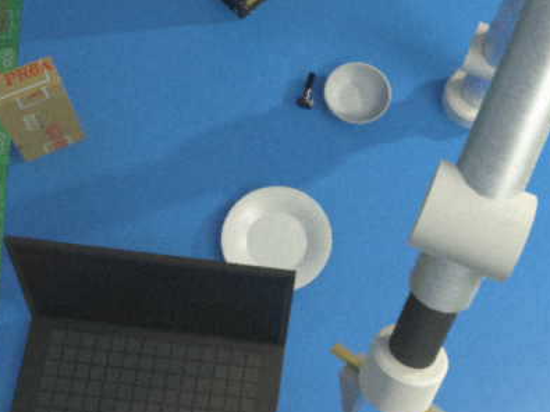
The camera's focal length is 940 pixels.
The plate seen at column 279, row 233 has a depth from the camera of 128 cm.
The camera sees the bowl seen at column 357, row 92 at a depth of 134 cm.
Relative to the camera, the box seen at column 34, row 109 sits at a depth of 118 cm.
